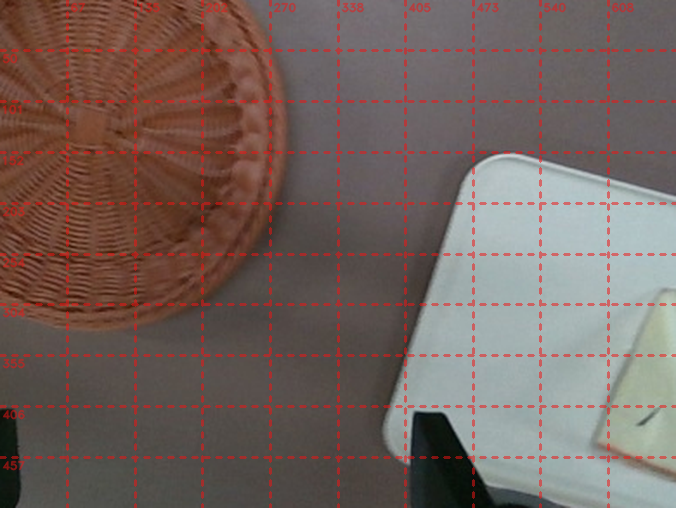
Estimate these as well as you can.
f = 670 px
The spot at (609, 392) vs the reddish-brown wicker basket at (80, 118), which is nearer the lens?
The reddish-brown wicker basket at (80, 118), by the look of it.

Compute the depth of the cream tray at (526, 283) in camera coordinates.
21.4in from the camera.

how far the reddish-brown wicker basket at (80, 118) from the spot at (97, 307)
The distance is about 5.6in.

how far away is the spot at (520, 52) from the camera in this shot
Approximately 19.6in.

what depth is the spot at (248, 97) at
18.5in from the camera.

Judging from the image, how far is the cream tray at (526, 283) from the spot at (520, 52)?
It comes to 6.9in.

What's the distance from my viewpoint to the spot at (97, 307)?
The depth is 19.3in.

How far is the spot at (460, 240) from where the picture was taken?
The spot at (460, 240) sits about 20.9in away.

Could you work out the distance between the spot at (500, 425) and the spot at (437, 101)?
10.5in

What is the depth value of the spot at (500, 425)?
Estimated at 22.6in.

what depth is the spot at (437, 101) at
Roughly 19.9in.

